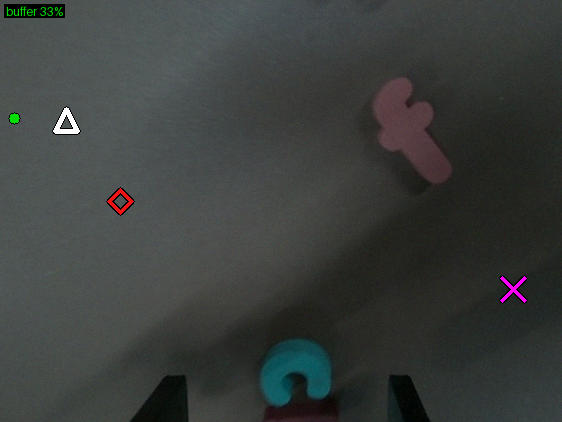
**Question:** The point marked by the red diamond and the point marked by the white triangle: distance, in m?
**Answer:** 0.029 meters.

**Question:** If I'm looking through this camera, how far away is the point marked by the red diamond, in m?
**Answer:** 0.150 meters.

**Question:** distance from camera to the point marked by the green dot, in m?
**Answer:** 0.146 meters.

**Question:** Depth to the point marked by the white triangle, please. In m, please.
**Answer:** 0.144 meters.

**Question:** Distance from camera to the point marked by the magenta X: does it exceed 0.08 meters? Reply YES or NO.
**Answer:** YES.

